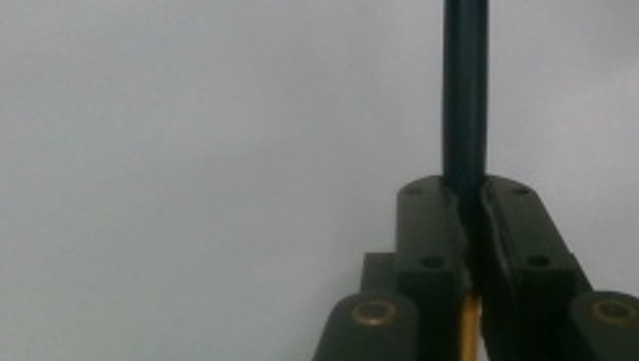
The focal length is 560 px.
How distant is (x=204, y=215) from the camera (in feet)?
0.457

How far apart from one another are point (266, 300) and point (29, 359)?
52mm

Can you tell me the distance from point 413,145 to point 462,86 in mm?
63

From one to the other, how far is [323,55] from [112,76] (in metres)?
0.051

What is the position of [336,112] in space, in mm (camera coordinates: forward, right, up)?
(144, 5, 17)

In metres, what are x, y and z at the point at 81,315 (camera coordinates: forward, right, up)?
(0.135, -0.053, -0.031)

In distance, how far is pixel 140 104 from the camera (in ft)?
0.472

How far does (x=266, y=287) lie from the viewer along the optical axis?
0.136 meters

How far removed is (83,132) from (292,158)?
49 millimetres

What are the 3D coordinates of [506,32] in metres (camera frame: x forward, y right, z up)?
(0.148, 0.051, 0.041)

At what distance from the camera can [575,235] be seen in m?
0.138

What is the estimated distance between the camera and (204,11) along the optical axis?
5.83 inches

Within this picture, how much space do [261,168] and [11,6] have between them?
72 mm

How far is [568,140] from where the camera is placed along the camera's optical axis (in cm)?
14.3

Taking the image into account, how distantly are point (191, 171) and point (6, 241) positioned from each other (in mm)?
43

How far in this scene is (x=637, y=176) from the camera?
0.462 feet

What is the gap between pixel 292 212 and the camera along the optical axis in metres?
0.139

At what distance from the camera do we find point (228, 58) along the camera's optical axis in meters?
0.146
